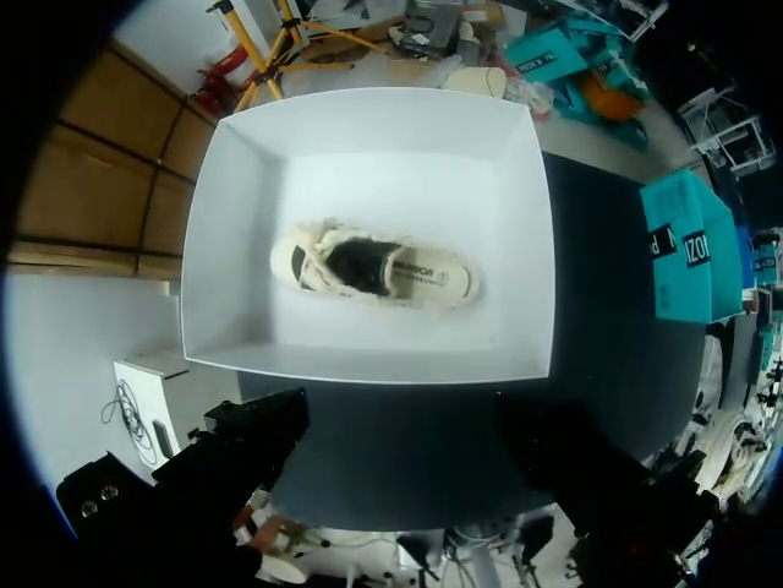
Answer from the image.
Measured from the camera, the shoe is 11 inches away.
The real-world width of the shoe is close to 3 inches.
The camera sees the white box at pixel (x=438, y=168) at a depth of 13 inches.
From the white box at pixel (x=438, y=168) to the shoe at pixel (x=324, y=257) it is 8 inches.
